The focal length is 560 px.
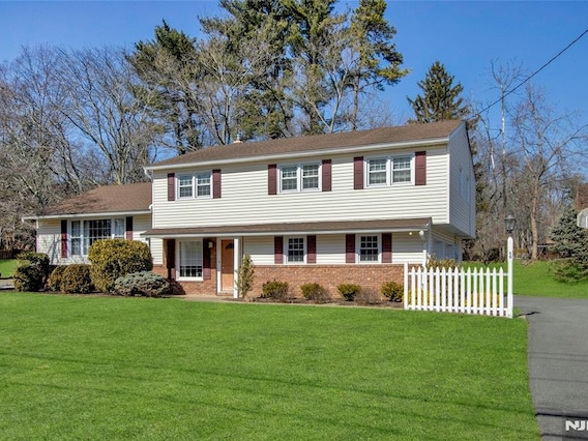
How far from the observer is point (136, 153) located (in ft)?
123

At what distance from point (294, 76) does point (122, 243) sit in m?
20.4

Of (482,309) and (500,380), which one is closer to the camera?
(500,380)

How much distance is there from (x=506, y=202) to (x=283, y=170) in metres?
27.3

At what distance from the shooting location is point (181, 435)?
5.12 m

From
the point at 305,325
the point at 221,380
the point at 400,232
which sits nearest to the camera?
the point at 221,380

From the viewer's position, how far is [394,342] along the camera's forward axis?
9483mm

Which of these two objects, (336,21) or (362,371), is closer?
(362,371)

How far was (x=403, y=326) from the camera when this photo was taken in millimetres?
11168

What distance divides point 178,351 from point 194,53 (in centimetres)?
3202

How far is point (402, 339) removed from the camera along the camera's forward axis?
978 cm

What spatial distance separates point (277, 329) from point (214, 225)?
35.7 ft

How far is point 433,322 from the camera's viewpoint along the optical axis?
11.9m

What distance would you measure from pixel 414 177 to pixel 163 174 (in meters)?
10.1

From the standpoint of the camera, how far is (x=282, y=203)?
20065mm

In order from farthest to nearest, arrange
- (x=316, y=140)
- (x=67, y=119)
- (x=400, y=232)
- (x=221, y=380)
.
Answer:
(x=67, y=119)
(x=316, y=140)
(x=400, y=232)
(x=221, y=380)

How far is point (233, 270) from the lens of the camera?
829 inches

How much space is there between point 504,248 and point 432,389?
33.2 m

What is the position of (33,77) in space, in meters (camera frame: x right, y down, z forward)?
(-15.91, -8.76, 34.06)

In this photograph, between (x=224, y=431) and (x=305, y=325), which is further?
(x=305, y=325)

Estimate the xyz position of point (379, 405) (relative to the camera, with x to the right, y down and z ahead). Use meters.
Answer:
(0.91, 1.97, 5.93)

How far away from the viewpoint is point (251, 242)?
802 inches

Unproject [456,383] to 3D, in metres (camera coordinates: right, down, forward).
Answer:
(2.00, 2.01, 6.84)
